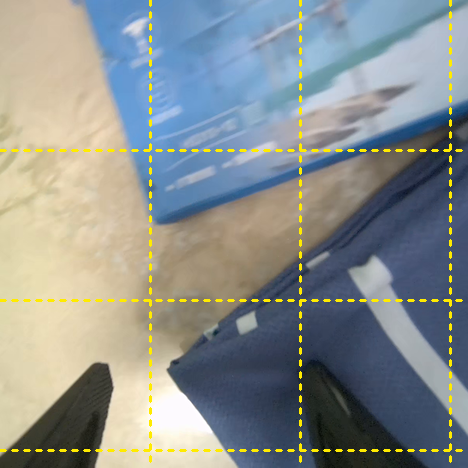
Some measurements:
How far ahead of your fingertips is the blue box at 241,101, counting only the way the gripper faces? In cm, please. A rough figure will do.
3
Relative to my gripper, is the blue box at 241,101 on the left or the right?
right
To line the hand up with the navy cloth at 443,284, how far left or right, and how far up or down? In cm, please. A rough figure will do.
8 right, then 4 up
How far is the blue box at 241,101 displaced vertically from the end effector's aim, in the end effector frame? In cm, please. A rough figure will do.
9 up
